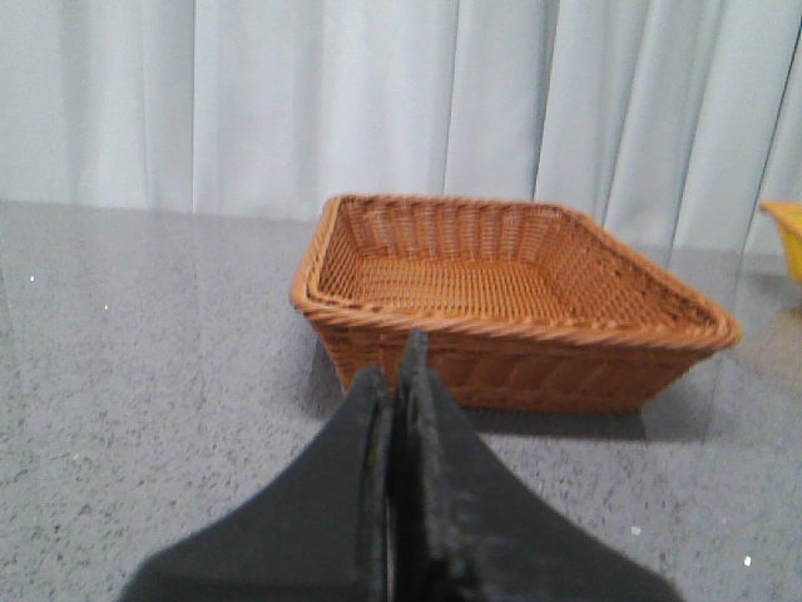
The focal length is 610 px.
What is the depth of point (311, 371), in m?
0.384
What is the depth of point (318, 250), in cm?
40.6
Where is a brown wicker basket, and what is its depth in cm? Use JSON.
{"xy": [553, 297], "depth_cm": 52.2}
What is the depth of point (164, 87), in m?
0.725
